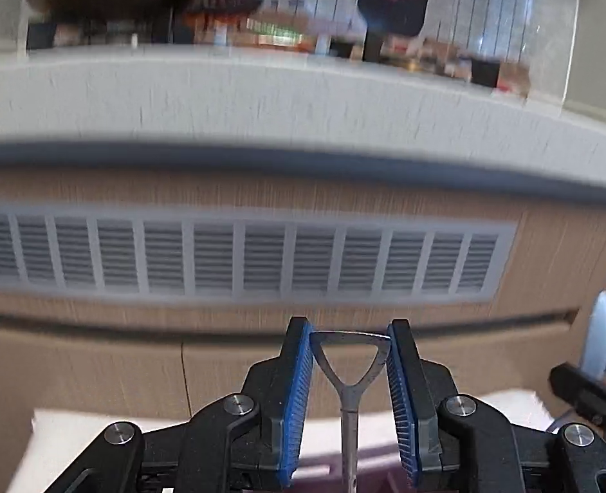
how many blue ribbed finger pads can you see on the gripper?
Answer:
There are two blue ribbed pads.
Checking: how far is the spot seen at (349,407) from my camera right now, in cm?
Answer:
12.3
Tell me which of the spot at pixel (214,100) and the spot at pixel (241,409) is more distant from the lens.
Answer:
spot at pixel (214,100)
Of the two, the spot seen at (600,333) and the counter seen at (217,105), which is closest to the camera?
Answer:
spot seen at (600,333)
Which of the spot at pixel (67,190) or the spot at pixel (434,186) is the shorter distance from the camera?
Answer:
spot at pixel (67,190)
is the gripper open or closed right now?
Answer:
partly open, gripping something
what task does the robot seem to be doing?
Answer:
holding up a metal utensil
